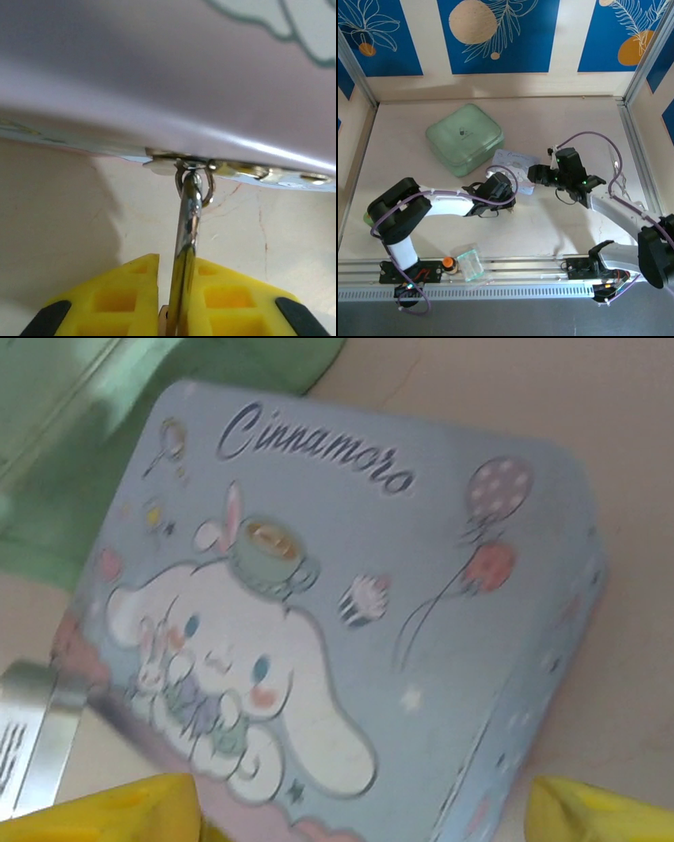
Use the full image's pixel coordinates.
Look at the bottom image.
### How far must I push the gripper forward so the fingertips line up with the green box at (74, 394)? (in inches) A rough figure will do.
7

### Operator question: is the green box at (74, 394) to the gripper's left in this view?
yes

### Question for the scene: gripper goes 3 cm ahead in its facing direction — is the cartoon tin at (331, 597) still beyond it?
yes

